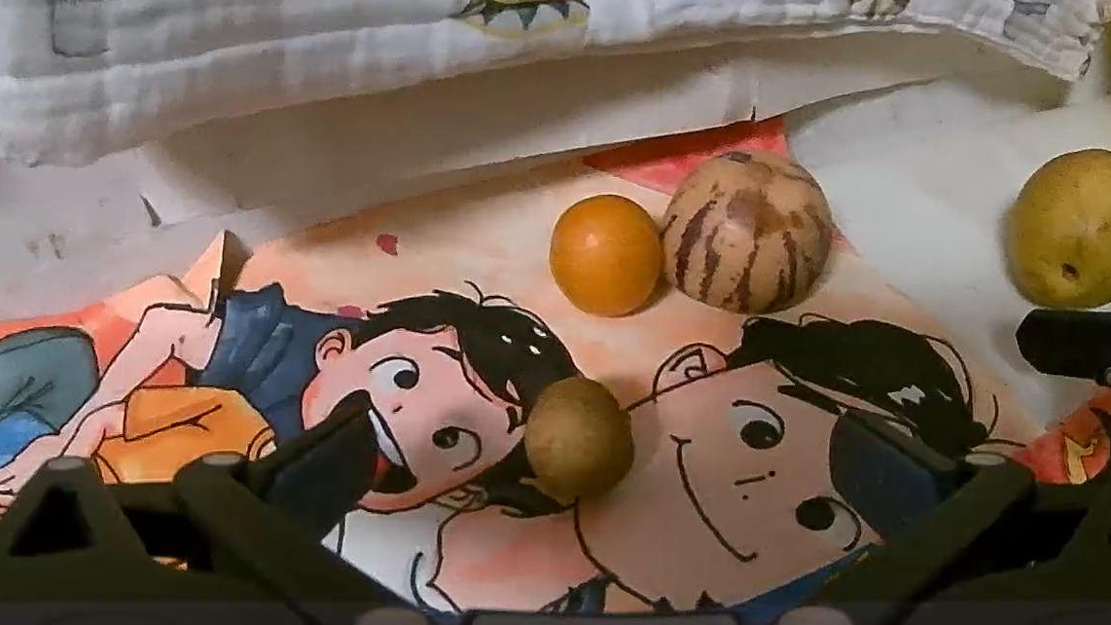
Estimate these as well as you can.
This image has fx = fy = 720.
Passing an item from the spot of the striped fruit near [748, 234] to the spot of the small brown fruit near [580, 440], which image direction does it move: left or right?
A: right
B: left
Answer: B
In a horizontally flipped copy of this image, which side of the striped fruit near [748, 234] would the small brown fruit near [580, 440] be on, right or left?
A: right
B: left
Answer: A
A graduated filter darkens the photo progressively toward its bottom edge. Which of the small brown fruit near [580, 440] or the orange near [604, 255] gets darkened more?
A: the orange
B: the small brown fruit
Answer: B
